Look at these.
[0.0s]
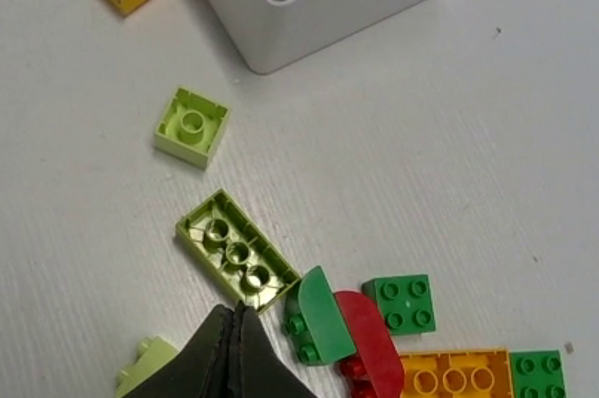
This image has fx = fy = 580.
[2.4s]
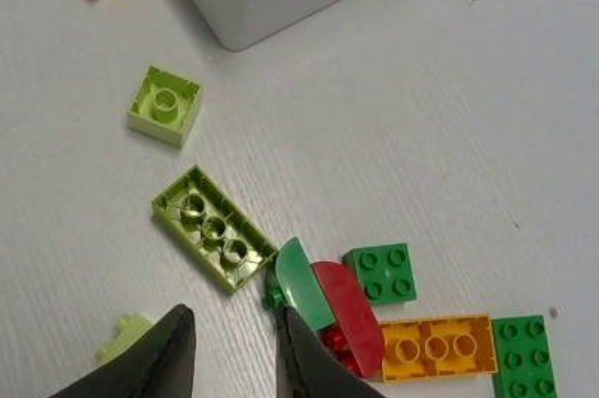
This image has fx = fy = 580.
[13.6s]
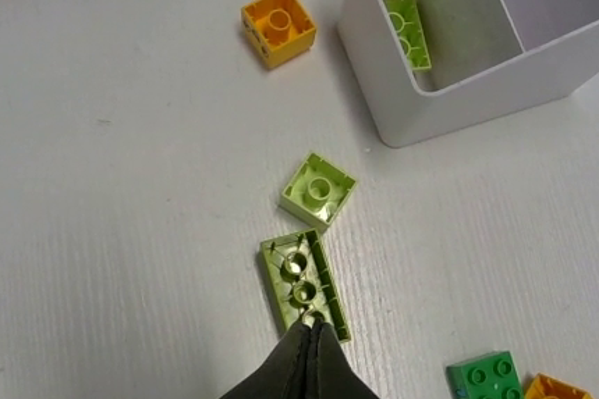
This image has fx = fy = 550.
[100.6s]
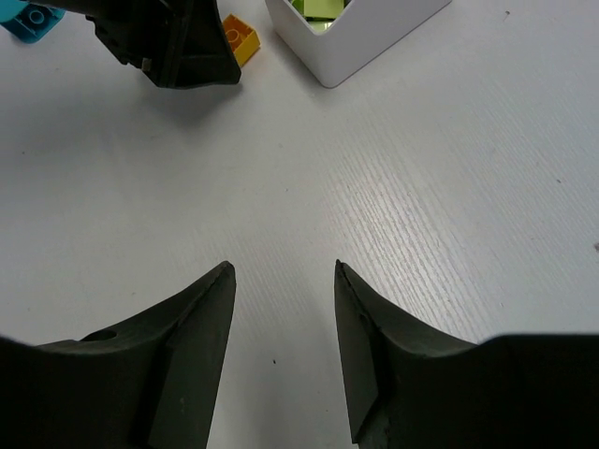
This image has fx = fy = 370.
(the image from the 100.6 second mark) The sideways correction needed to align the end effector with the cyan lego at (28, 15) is 27.1 centimetres to the left.
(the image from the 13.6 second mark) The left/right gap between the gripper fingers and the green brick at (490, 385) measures 9.2 centimetres to the right.
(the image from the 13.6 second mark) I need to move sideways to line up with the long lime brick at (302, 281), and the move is 1.1 centimetres to the left.
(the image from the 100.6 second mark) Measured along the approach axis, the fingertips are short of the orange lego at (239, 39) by 25.5 centimetres.
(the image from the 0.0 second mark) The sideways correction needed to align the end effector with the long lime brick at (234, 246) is 0.8 centimetres to the left.
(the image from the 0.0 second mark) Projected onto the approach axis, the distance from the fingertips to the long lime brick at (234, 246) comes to 11.9 centimetres.
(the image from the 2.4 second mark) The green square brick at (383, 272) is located 18.0 centimetres from the end effector's fingertips.
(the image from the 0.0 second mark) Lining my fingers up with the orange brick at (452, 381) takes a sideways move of 11.1 centimetres to the right.
